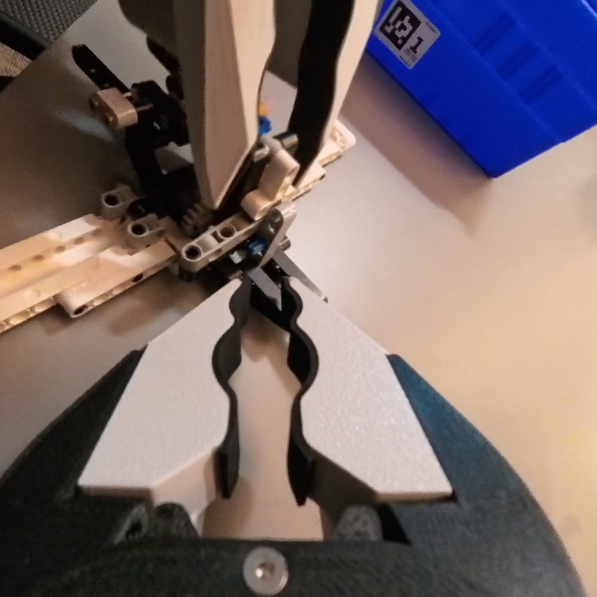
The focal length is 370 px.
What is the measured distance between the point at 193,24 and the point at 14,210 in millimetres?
99

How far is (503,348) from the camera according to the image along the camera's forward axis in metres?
0.258

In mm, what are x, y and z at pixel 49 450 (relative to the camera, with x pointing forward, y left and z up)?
(65, 47, -28)

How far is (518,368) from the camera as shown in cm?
25.8

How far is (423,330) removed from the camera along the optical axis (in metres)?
0.225

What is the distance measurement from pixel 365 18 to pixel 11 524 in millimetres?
168

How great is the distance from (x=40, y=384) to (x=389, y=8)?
321mm

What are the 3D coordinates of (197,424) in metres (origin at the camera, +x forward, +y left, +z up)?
(0.072, 0.021, -0.025)

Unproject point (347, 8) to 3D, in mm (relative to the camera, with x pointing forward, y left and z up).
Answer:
(127, -14, 93)

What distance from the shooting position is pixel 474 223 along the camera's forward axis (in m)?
0.297

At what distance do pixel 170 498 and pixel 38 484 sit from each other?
0.074ft

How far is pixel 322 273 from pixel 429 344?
0.078 m

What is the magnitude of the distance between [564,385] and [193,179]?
0.929 feet

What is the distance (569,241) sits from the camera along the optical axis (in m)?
0.366

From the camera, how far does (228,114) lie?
105 mm

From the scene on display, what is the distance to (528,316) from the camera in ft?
0.944

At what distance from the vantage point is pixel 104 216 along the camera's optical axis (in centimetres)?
14.2

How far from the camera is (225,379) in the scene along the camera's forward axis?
4.11 inches
